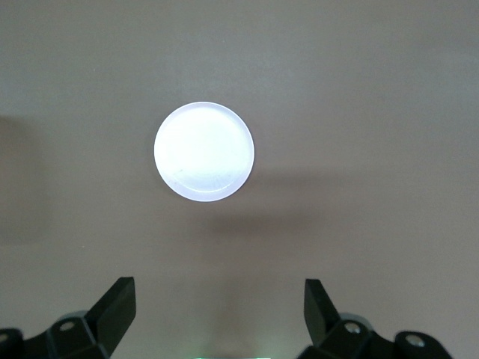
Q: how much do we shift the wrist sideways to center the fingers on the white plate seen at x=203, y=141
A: 5.6 centimeters to the left.
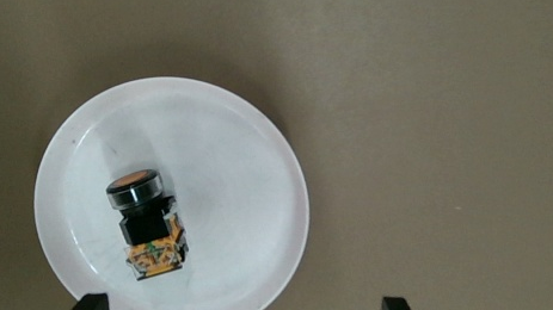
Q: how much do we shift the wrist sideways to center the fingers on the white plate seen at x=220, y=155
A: 2.9 centimeters to the left.
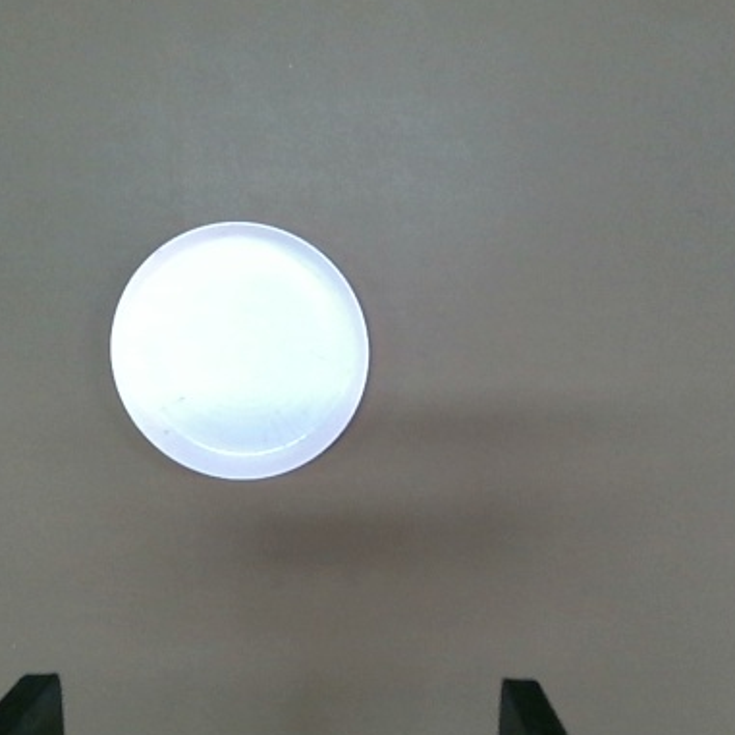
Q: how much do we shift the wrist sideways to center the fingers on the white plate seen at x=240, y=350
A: 5.6 centimeters to the left.
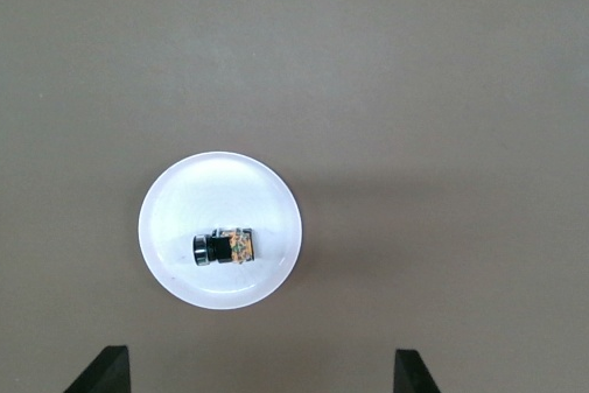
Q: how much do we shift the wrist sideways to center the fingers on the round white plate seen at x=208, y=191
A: 8.6 centimeters to the left.
